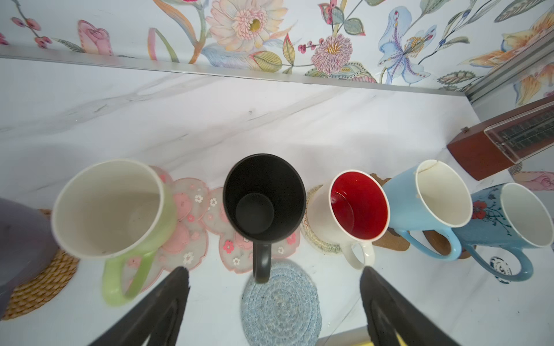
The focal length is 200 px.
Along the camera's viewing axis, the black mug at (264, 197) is 30.0 centimeters out.
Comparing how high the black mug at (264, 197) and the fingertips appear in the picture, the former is higher.
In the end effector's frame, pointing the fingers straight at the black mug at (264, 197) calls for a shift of 1.2 centimeters left and 8.4 centimeters down.
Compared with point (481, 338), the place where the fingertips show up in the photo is higher.
